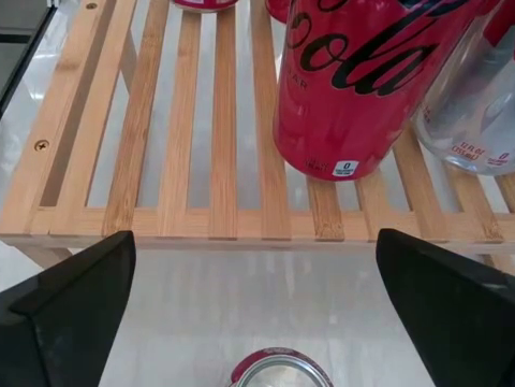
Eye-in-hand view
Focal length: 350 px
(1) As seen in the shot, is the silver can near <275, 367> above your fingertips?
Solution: No
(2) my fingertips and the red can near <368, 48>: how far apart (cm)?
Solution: 7.7 centimetres
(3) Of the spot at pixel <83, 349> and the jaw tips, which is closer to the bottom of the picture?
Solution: The spot at pixel <83, 349>
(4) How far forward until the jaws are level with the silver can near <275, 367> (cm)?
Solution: 4.7 centimetres
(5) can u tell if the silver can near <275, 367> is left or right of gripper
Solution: Right
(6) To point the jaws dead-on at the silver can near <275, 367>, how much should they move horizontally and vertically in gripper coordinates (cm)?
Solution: 1.6 centimetres right, 9.9 centimetres down
